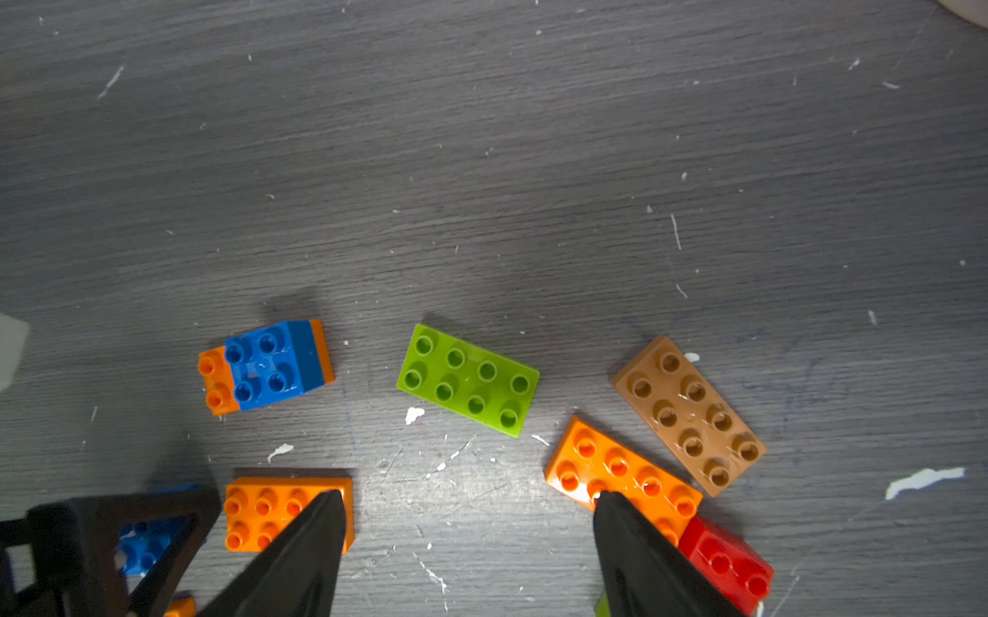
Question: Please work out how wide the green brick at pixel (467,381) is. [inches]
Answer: Just about 1.2 in.

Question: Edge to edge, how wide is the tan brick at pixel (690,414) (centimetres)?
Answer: Around 3.2 cm across.

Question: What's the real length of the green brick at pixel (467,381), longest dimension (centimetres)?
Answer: Around 6.2 cm, longest side.

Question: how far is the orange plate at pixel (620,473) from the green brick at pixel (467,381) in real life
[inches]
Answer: Roughly 3.1 in in a straight line.

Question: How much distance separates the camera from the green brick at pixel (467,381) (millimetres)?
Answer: Depth: 163 mm.

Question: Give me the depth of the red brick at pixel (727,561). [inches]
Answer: I'd estimate 5.6 in.

